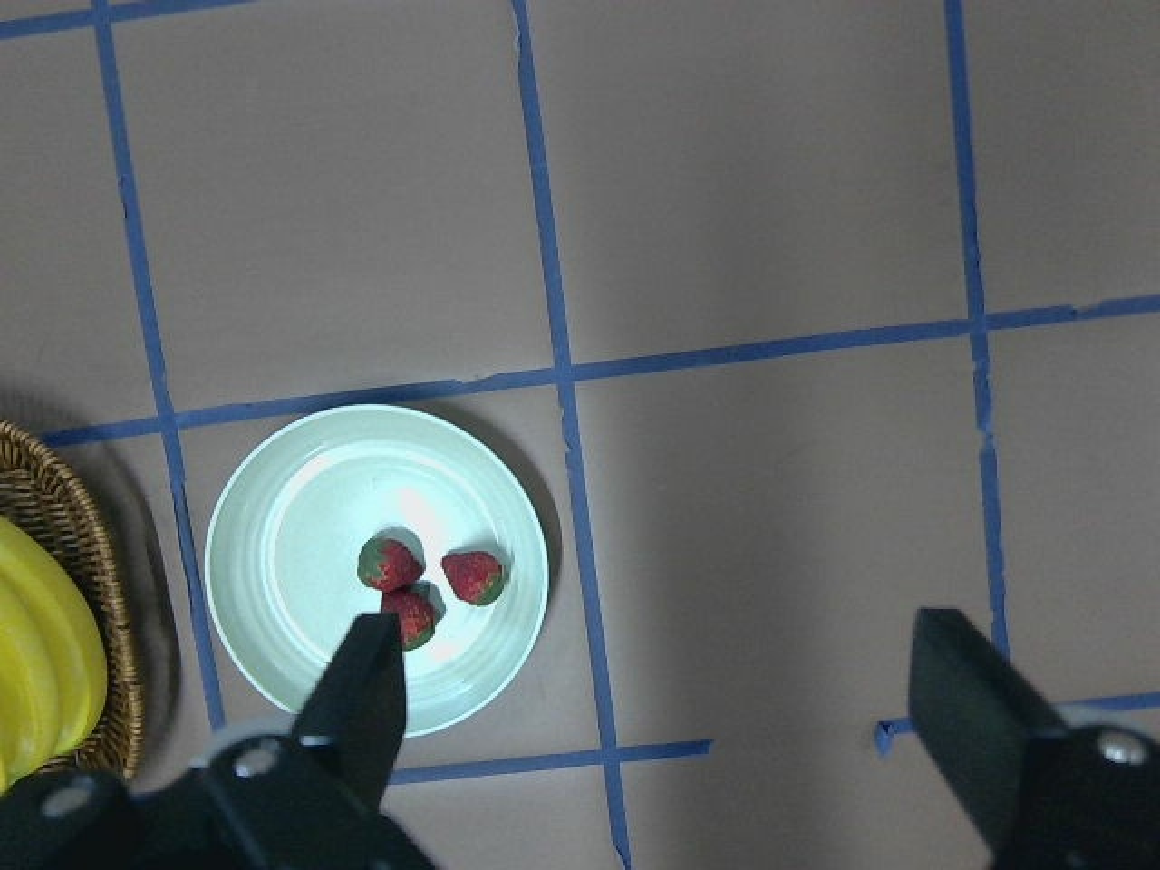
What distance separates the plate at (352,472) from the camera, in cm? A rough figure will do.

approximately 49 cm

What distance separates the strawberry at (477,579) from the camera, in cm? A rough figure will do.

approximately 47 cm

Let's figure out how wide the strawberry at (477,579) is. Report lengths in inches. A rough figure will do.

approximately 1 in

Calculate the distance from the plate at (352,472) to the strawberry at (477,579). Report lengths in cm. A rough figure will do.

approximately 10 cm

